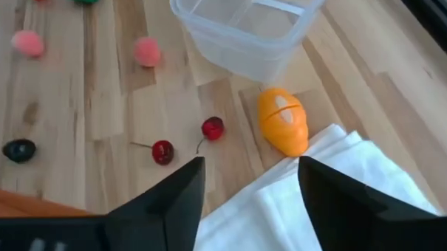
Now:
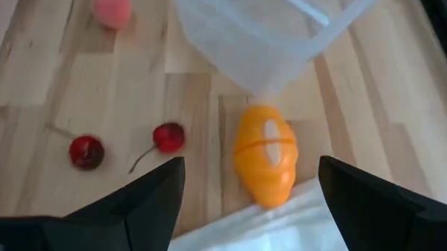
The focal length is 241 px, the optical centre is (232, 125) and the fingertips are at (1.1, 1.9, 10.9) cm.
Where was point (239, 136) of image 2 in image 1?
[260, 114]
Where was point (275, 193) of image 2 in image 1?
[297, 144]
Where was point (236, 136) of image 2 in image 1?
[258, 115]
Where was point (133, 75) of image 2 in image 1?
[175, 94]
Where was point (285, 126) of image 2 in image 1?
[291, 97]
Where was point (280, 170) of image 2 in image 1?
[295, 128]
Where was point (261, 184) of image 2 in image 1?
[285, 141]
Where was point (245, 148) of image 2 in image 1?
[266, 120]
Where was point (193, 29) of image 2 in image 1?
[209, 50]
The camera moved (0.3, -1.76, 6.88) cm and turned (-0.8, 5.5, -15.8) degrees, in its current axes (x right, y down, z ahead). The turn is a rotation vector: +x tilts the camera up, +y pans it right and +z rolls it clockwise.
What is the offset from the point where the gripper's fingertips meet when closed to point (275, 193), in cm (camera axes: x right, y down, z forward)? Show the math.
In image 1: (297, 144)
Lens distortion: small
With the camera's turn undone = (297, 144) rotated by (0.8, -5.5, 15.8) degrees = (266, 154)
Shift in y = 154 - 193 = -39 px
Pixels from centre = 154 - 125 = 29 px
Depth = (focal length * move down - pixels from centre * move ahead) / shift = (241 * (-1.76) - 29 * 6.88) / (-39) = (-424.16 - 199.52) / (-39) = -623.68 / (-39) = 16.0 cm
Right of the camera = (x - centre x) * depth / focal length = (275 - 232) * 16.0 / 241 = 2.9 cm
Down from the camera = (y - centre y) * depth / focal length = (193 - 125) * 16.0 / 241 = 4.5 cm
From the fingertips = (right, down, depth) - fingertips = (2.9, 4.5, 16.0) - (1.1, 1.9, 10.9) = (1.8, 2.6, 5.1) cm
Would closing now pinch that exact spot? no
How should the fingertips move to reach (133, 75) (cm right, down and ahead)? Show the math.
In image 1: (175, 94)
Lens distortion: small
With the camera's turn undone = (175, 94) rotated by (0.8, -5.5, 15.8) degrees = (162, 72)
Shift in x = 162 - 133 = 29 px
Pixels from centre = 162 - 232 = -70 px
Depth = (focal length * move right - pixels from centre * move ahead) / shift = (241 * 0.3 - (-70) * 6.88) / 29 = (72.3 - (-481.6)) / 29 = 553.9 / 29 = 19.1 cm
Right of the camera = (x - centre x) * depth / focal length = (133 - 232) * 19.1 / 241 = -7.8 cm
Down from the camera = (y - centre y) * depth / focal length = (75 - 125) * 19.1 / 241 = -4.0 cm
From the fingertips = (right, down, depth) - fingertips = (-7.8, -4.0, 19.1) - (1.1, 1.9, 10.9) = (-8.9, -5.9, 8.2) cm
Would closing now pinch that exact spot? no
